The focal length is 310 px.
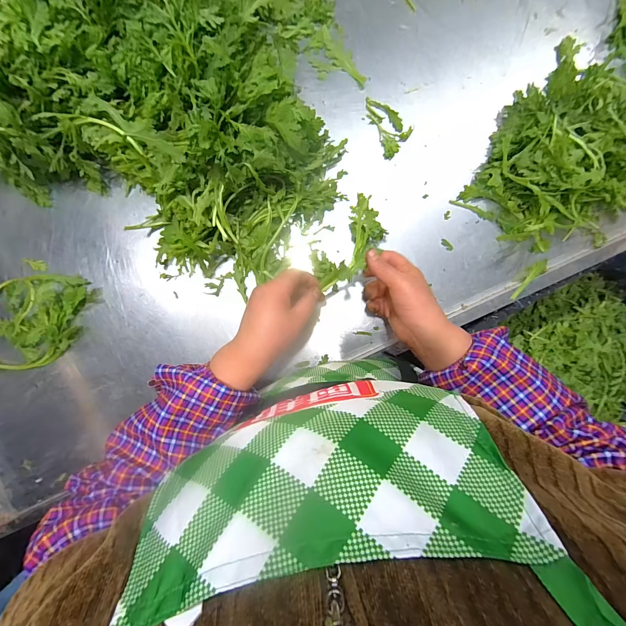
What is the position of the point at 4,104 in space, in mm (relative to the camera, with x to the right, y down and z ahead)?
(-355, -240, 354)

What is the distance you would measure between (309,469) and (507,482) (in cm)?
11.2

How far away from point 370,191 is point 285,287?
0.228 metres

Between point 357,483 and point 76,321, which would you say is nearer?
point 357,483

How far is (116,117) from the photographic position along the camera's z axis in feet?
1.251

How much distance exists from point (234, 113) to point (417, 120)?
27.1cm

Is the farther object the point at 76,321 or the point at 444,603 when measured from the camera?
the point at 76,321

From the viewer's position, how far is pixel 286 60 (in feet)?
1.274

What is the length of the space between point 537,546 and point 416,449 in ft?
0.222

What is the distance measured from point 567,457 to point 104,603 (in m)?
0.285

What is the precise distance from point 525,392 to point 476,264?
0.222 metres

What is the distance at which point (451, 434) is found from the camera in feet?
0.663

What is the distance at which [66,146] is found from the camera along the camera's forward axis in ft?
1.372

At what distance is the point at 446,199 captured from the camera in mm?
459

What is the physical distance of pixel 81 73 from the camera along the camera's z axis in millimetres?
380

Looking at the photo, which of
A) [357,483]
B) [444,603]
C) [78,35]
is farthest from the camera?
[78,35]

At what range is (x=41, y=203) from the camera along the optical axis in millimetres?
479

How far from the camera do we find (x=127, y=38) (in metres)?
0.368

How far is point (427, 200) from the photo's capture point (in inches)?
18.05

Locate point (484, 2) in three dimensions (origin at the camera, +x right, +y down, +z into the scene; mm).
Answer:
(254, -460, 456)

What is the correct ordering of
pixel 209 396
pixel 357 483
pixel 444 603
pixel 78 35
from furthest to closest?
pixel 78 35, pixel 209 396, pixel 357 483, pixel 444 603

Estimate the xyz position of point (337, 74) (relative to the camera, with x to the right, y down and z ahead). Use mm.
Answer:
(37, -361, 465)

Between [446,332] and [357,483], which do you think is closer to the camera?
[357,483]
